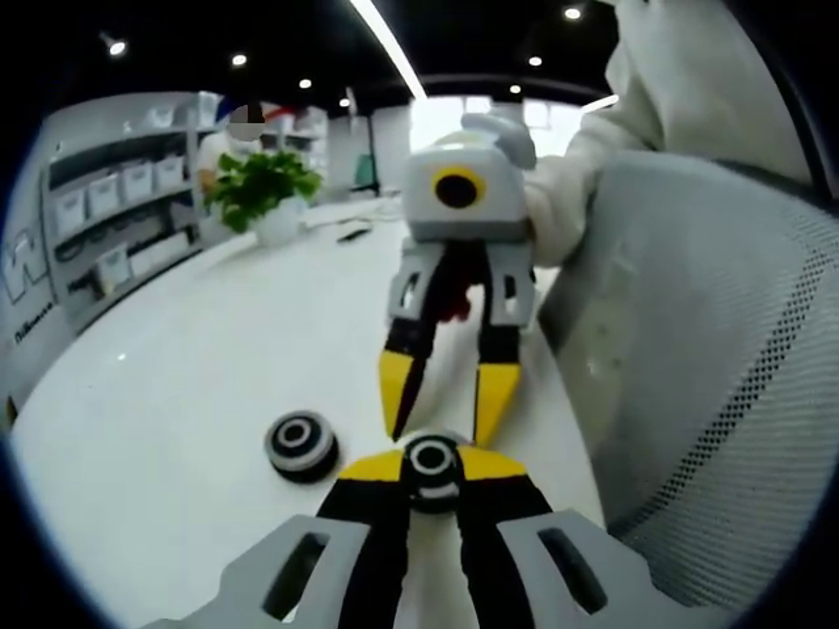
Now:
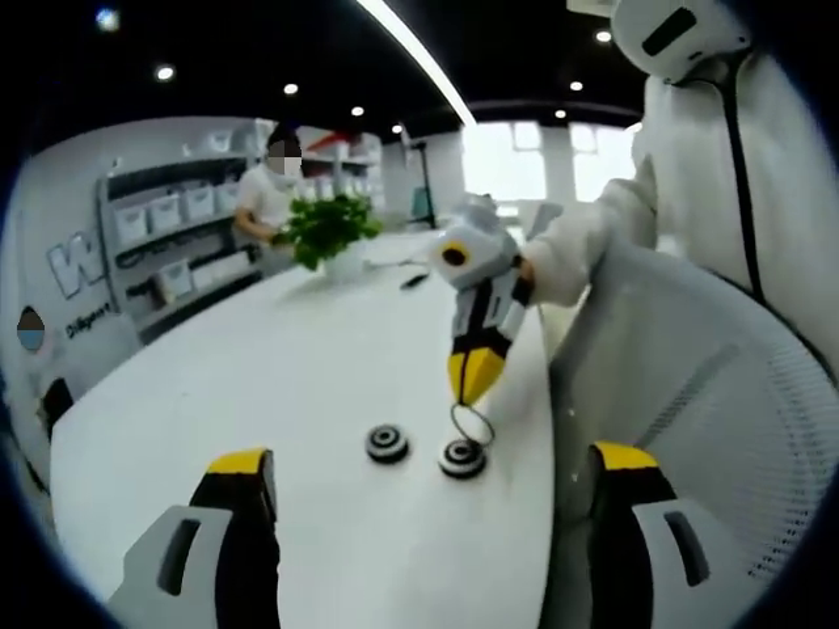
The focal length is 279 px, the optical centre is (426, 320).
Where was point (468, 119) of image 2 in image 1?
[419, 93]
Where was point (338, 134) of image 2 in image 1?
[284, 108]
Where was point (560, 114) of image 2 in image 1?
[515, 89]
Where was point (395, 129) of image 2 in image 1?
[342, 102]
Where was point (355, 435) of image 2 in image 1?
[259, 432]
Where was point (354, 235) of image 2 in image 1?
[288, 190]
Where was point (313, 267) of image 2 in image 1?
[243, 230]
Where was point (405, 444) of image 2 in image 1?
[332, 446]
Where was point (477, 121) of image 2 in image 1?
[428, 95]
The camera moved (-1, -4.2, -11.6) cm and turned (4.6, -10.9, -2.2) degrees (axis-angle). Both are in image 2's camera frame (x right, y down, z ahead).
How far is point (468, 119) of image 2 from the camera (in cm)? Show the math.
In image 1: (419, 93)
Lens distortion: too large to triangulate
Estimated depth ≈ 396.4 cm
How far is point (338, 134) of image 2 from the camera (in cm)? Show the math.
In image 1: (284, 108)
Lens distortion: too large to triangulate
Estimated depth ≈ 343.1 cm
